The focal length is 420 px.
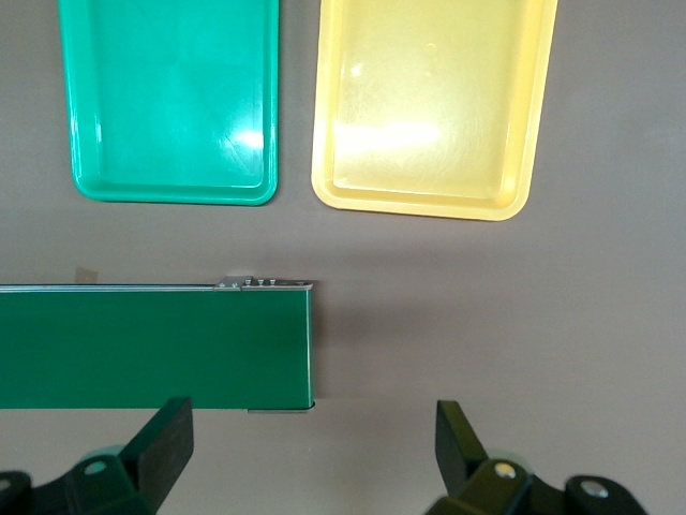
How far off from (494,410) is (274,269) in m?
0.362

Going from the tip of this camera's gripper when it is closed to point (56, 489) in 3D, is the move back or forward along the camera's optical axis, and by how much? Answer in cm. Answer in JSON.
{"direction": "back", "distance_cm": 6.0}

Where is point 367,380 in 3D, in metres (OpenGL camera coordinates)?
(0.029, -0.167, -0.572)

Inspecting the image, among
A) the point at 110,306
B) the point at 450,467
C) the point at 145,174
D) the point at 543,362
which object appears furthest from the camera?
the point at 543,362

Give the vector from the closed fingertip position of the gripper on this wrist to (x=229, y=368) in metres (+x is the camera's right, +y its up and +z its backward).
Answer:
(-0.129, -0.072, -0.336)

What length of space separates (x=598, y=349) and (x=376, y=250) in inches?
13.15

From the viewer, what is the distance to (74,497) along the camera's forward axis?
96mm

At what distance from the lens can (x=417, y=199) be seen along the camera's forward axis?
52.6cm

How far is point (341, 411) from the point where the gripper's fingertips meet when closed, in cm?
44.4

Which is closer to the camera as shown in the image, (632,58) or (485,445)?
(632,58)

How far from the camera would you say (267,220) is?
1.761 ft

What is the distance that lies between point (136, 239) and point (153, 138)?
132 millimetres

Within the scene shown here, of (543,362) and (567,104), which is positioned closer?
(567,104)

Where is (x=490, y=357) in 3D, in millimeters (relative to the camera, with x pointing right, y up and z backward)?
(198, -135, -565)

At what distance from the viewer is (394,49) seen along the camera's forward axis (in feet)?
1.644

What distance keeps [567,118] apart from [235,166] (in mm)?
420

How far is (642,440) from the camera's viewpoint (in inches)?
22.99

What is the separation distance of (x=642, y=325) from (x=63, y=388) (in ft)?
2.465

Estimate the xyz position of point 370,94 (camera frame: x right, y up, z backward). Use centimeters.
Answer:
(3.0, 20.2, -51.0)

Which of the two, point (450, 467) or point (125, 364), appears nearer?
point (450, 467)

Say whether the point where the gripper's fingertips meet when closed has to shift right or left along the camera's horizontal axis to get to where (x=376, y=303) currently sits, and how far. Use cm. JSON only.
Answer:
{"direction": "right", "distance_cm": 5.2}

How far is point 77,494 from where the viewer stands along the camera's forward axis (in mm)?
97

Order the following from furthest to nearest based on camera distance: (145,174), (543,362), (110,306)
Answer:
(543,362) → (145,174) → (110,306)

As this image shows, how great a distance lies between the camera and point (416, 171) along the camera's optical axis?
52.7 cm

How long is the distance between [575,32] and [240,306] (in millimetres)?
517

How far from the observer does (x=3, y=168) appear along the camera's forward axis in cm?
52.8

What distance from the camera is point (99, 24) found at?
500mm
